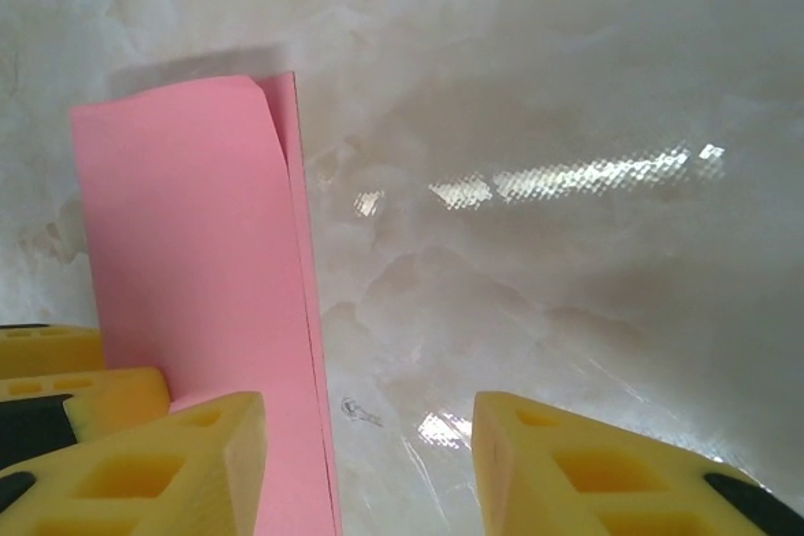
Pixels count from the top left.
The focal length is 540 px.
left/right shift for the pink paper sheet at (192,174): Left: 5.7 cm.
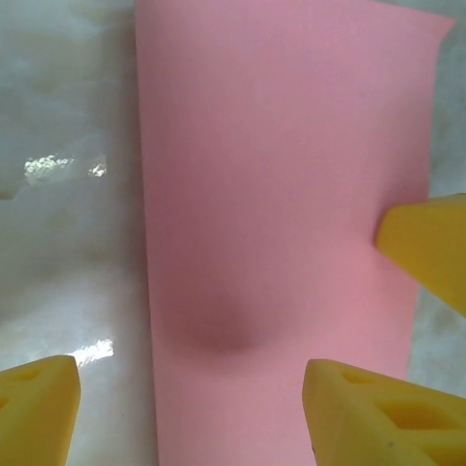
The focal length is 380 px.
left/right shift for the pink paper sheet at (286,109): Right: 3.5 cm.
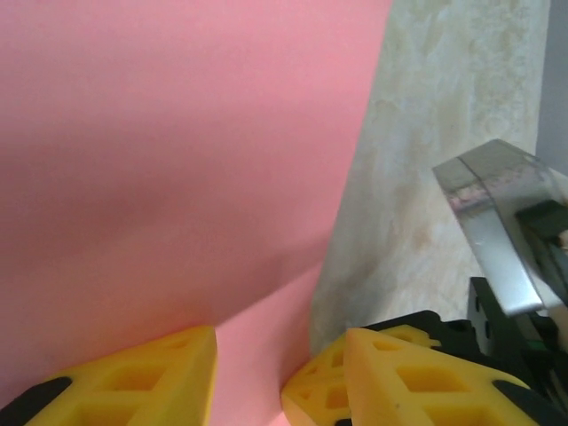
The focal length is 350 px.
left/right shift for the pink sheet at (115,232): Left: 3.8 cm.
